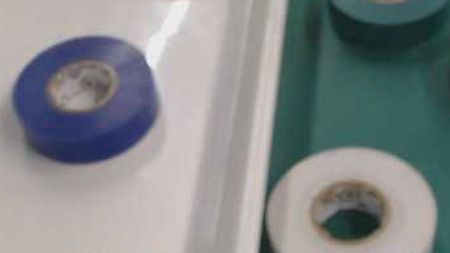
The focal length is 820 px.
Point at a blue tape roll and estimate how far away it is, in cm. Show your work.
Pixel: (87, 103)
Opposite edges: (18, 116), (153, 82)
Apparent size = √((153 − 18)² + (116 − 82)²) = 139 px
Real size ≈ 7.1 cm
Distance from the camera = focal length × real size ÷ apparent size = 820 × 7.1 ÷ 139 = 41.9 cm
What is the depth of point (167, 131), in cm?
43.4
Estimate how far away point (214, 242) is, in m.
0.39
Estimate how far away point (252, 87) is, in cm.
40.5
